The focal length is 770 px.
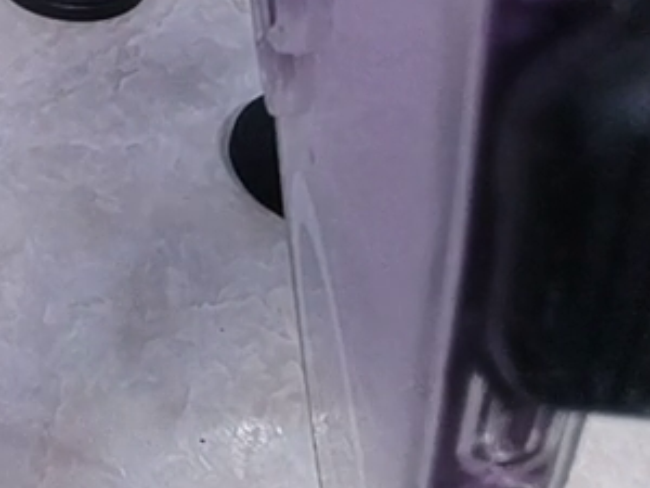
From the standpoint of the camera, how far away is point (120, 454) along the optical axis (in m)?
0.314

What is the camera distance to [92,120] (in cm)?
44.0

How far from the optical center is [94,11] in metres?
0.497

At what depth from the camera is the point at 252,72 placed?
0.518m

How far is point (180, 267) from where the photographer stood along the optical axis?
1.281ft

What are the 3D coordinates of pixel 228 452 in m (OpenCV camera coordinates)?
(-0.044, 0.092, 0.332)

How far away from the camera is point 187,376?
0.351 metres

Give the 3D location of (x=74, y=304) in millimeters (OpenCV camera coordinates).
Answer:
(-121, 30, 356)

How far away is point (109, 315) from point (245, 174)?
0.127 meters

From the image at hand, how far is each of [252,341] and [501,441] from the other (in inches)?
13.02

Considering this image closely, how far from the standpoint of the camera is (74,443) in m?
0.311

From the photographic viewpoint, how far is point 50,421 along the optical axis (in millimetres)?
314

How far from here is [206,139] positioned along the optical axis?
460 mm

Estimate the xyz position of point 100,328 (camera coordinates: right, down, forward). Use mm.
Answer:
(-107, 40, 352)
